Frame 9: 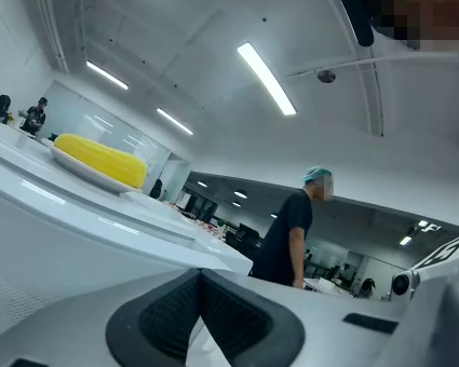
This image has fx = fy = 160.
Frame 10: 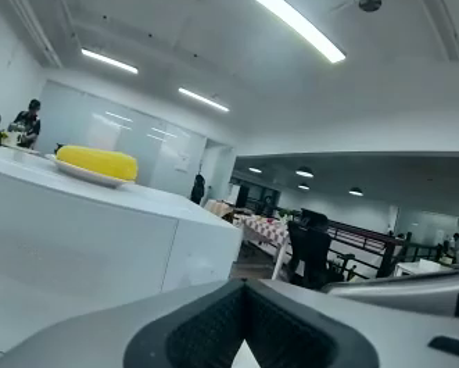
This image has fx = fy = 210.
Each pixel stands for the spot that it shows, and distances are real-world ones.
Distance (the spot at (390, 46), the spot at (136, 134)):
530 cm.
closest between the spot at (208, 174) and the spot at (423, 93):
The spot at (423, 93).
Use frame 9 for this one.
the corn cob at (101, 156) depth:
17 cm.
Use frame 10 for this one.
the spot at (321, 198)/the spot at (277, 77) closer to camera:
The spot at (277, 77).
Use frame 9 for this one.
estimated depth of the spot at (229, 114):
463 cm.
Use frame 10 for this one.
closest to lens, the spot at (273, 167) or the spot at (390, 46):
The spot at (390, 46).
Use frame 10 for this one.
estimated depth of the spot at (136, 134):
480 cm.
